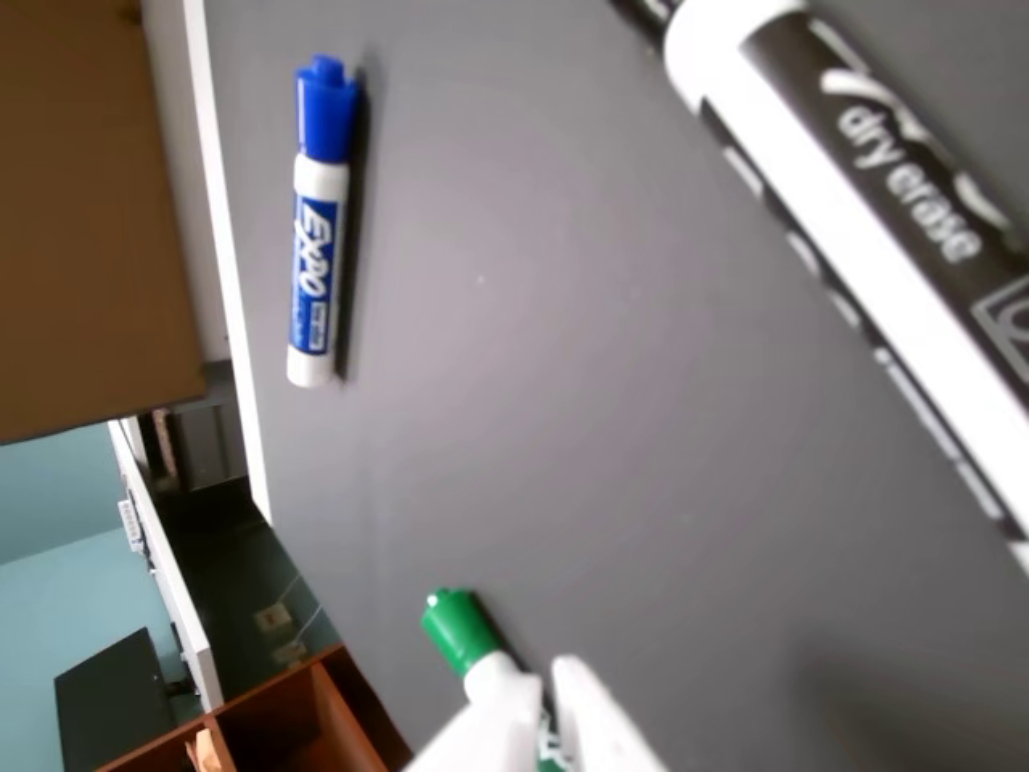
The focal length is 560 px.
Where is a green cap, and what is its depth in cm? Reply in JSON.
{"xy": [454, 629], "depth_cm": 18.1}
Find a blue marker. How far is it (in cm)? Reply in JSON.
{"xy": [317, 242], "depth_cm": 19.5}
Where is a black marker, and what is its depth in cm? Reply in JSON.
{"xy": [901, 242], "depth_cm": 6.1}
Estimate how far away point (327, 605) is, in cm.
35.6
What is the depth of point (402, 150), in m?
0.16
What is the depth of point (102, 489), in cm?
261.7
